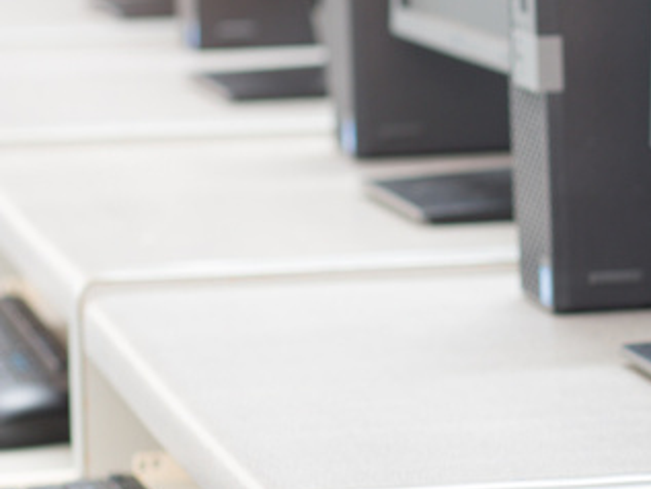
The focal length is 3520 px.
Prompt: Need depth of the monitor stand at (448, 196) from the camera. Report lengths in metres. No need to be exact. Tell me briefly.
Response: Looks like 2.1 m.

